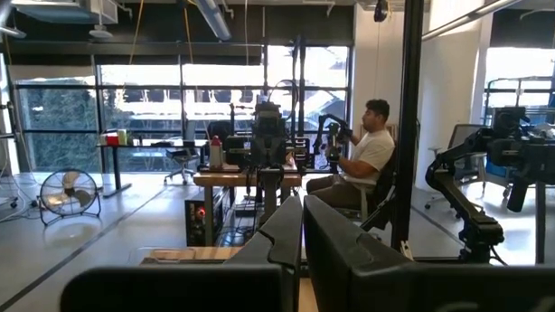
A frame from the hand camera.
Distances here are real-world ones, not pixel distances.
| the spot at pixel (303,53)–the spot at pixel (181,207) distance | 292 centimeters |
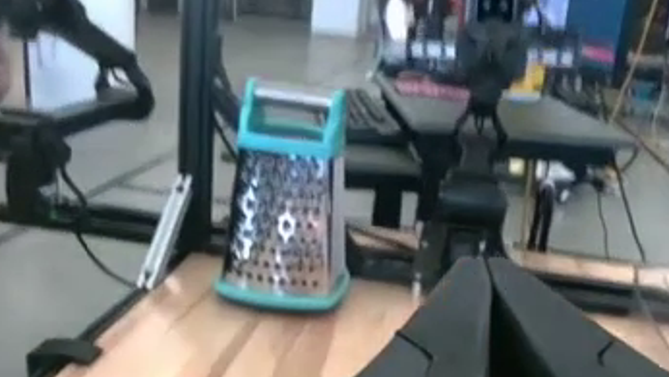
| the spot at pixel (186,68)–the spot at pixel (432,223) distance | 38 centimeters |
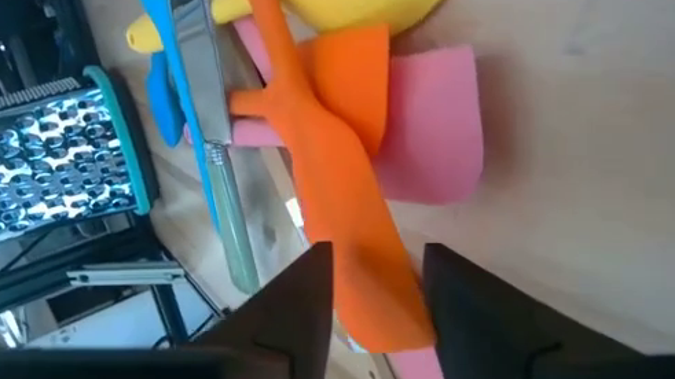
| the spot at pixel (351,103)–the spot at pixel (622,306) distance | 7 centimeters |
